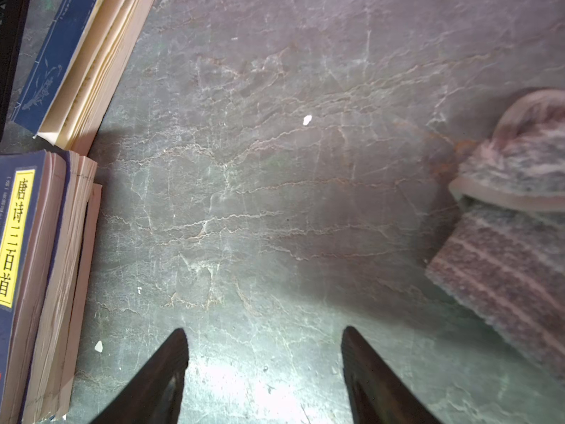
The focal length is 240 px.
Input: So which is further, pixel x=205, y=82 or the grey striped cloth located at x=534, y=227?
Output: It would be pixel x=205, y=82.
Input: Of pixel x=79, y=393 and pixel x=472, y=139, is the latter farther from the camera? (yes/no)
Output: No.
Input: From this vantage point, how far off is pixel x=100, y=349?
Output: Depth: 19.3 cm.
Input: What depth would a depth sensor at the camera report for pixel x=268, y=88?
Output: Approximately 18.9 cm.
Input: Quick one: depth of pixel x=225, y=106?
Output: The depth is 19.7 cm.
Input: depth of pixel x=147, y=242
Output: The depth is 19.7 cm.
